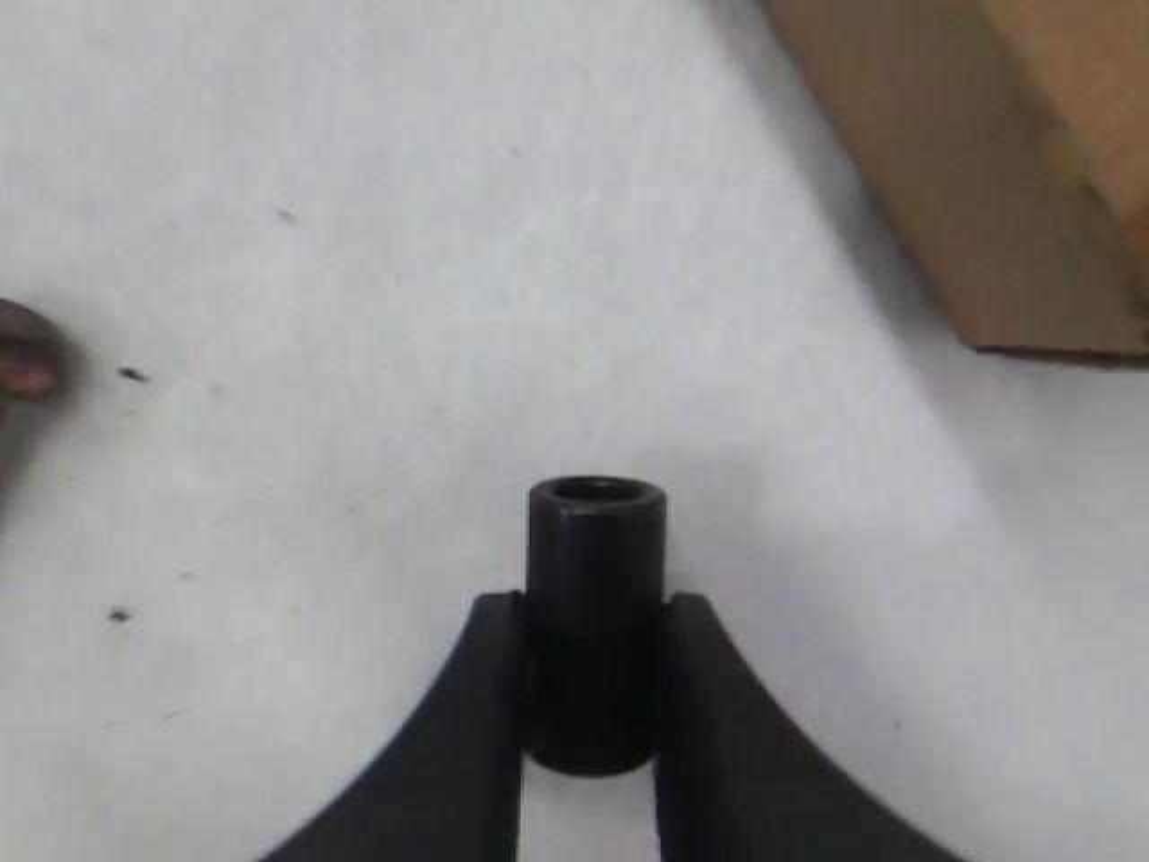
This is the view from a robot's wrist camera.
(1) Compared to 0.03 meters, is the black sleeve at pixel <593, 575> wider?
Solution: nope
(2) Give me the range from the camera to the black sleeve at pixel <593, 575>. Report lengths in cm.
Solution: approximately 10.5 centimeters
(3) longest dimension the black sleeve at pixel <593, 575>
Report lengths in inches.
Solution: approximately 1.5 inches
